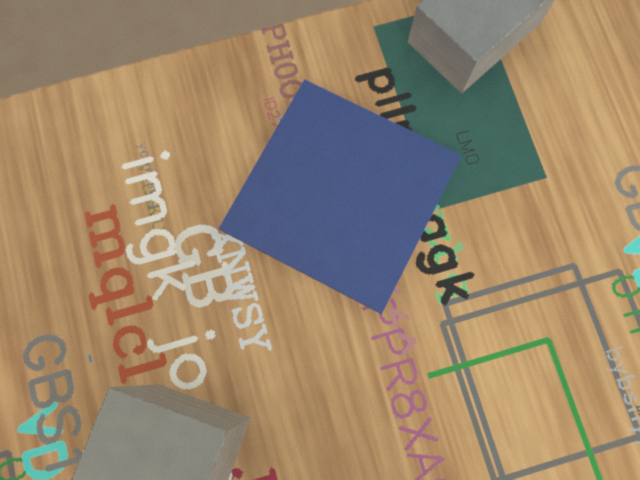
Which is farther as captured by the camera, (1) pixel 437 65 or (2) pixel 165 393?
(1) pixel 437 65

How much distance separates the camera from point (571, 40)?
28.5cm

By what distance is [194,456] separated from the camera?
19.1 centimetres

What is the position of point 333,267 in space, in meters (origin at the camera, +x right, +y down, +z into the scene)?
(0.006, 0.012, 0.261)

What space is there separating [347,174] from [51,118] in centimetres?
13.5

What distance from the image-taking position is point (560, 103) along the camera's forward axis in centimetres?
27.9

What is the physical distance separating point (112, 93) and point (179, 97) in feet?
0.100

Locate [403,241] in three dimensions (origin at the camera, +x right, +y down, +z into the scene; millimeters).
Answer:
(35, 1, 264)

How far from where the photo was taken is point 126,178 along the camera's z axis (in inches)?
10.75

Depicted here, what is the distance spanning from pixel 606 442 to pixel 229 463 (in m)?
0.149

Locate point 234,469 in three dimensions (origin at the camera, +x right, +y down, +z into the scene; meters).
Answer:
(-0.034, 0.091, 0.247)

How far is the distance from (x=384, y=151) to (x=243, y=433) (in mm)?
132

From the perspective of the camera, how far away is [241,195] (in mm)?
269

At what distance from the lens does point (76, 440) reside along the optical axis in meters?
0.250

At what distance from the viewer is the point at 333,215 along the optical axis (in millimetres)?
266

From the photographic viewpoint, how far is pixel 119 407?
194 mm

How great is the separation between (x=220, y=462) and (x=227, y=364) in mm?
59

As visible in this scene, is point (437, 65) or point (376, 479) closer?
point (376, 479)

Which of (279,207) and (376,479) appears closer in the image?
(376,479)

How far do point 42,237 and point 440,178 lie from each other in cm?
17.4

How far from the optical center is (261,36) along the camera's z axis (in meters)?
0.287
